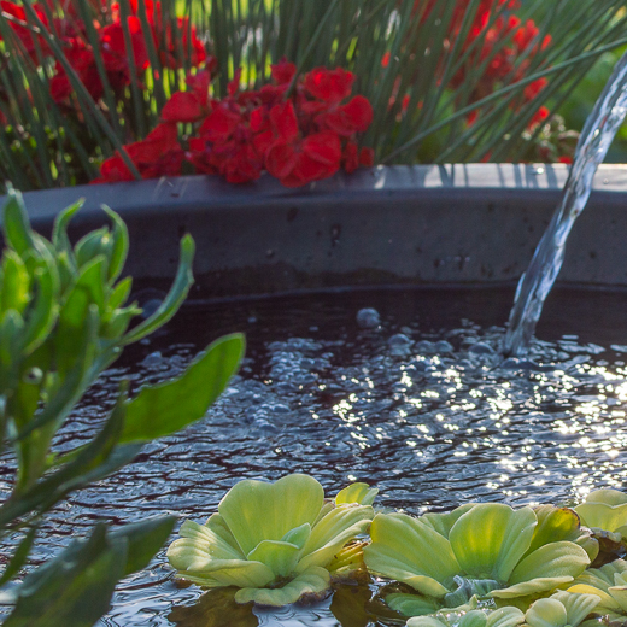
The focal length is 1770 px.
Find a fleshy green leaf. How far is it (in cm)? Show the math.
Position in the image: (183, 393)
Endpoints: (122, 440), (244, 345)
Size in the image = sqrt((244 - 122)^2 + (440 - 345)^2) = 155 px
Actual size ≈ 5.1 cm
Distance from the camera = focal length * actual size / size in the image = 1770 * 5.1 / 155 = 58.2 cm
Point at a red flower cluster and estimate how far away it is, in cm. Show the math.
Position in the image: (256, 132)
Endpoints: (101, 165), (371, 115)
Size in the image = sqrt((371 - 101)^2 + (165 - 115)^2) = 275 px
Actual size ≈ 18.7 cm
Distance from the camera = focal length * actual size / size in the image = 1770 * 18.7 / 275 = 120.4 cm
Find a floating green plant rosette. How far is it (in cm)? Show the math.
Position in the image: (474, 554)
Endpoints: (365, 561), (582, 549)
Size in the image = sqrt((582 - 365)^2 + (561 - 549)^2) = 217 px
Actual size ≈ 9.5 cm
Distance from the camera = focal length * actual size / size in the image = 1770 * 9.5 / 217 = 77.5 cm
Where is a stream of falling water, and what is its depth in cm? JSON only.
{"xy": [584, 179], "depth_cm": 110.6}
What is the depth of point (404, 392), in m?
1.013
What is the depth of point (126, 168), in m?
1.218
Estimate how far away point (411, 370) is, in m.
1.045
